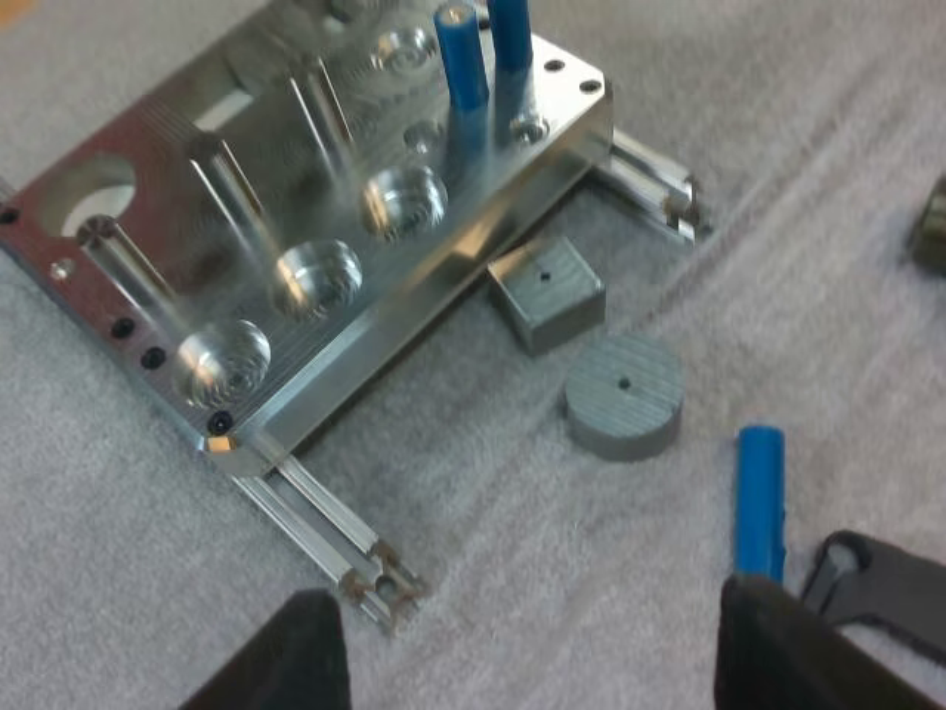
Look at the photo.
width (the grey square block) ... 43 mm.
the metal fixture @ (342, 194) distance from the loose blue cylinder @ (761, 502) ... 221 mm.
